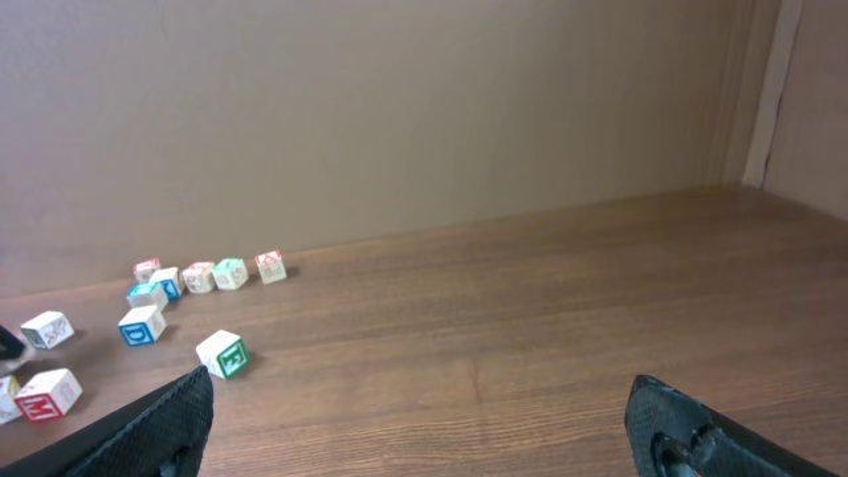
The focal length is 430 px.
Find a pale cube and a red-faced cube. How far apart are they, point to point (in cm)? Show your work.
Pale cube: pixel (221, 350), depth ≈ 38.8 cm
Red-faced cube: pixel (45, 398), depth ≈ 37.0 cm
Gap across the image ≈ 15.1 cm
Depth gap = 38.8 - 37.0 = 1.8 cm
Straight-line distance = √(gap across the image² + depth gap²) = √(15.1² + 1.8²) = 15.2 cm
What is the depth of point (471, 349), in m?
0.39
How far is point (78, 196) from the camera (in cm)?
56.8
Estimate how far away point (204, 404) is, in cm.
9.3
